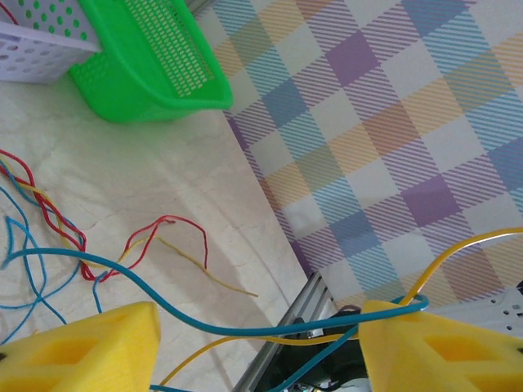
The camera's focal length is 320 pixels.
Query: How far ahead of your fingertips is the white basket at [53, 37], counting only the way the gripper faces? [cm] Round it.
Result: Close to 24 centimetres.
Query: How far do the fingertips need to slide left or right to match up with the white basket at [53, 37]? [cm] Round it.
Result: Something like 18 centimetres to the left.
